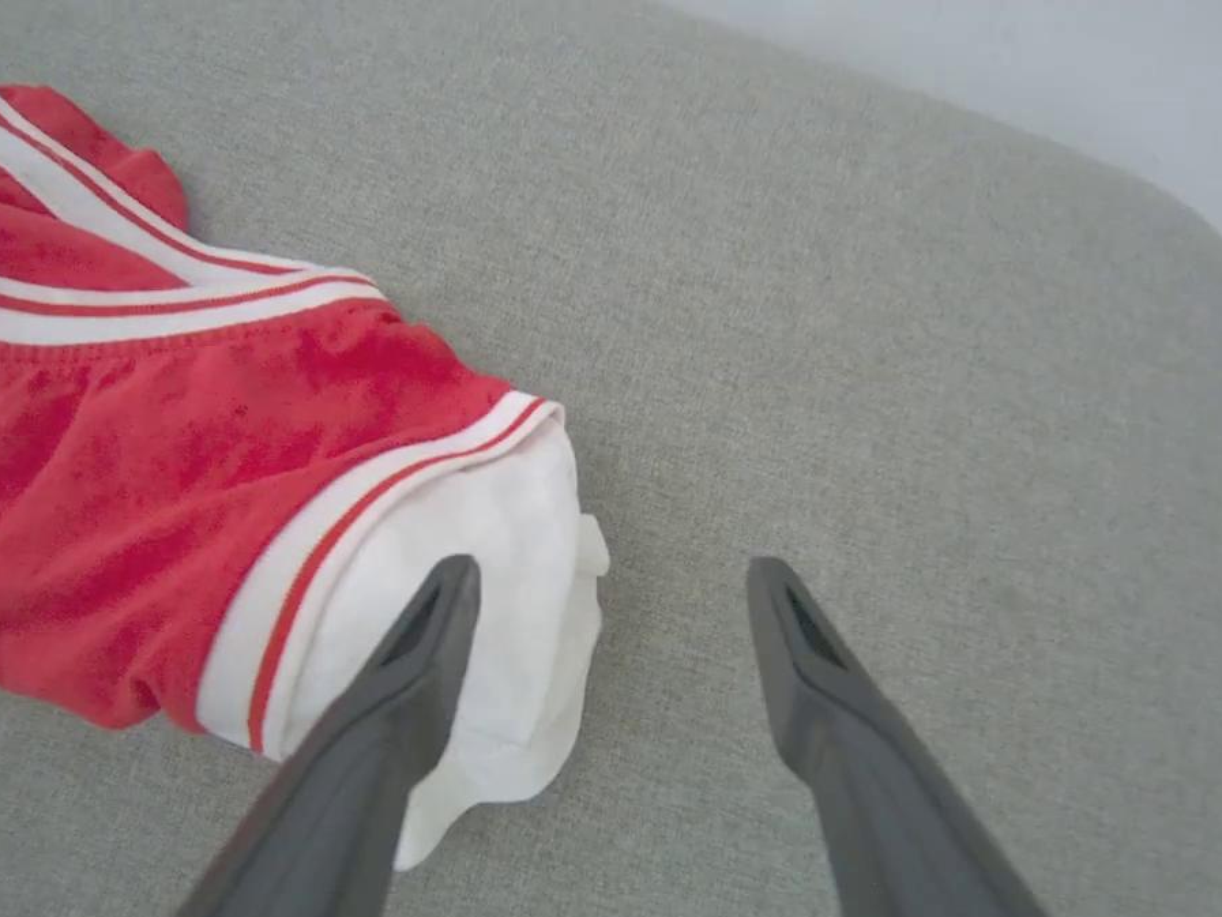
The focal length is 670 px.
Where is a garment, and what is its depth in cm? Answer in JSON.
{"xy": [131, 454], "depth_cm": 15.8}
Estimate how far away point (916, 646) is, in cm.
21.4
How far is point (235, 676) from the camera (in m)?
0.136
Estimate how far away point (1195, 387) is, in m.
0.283
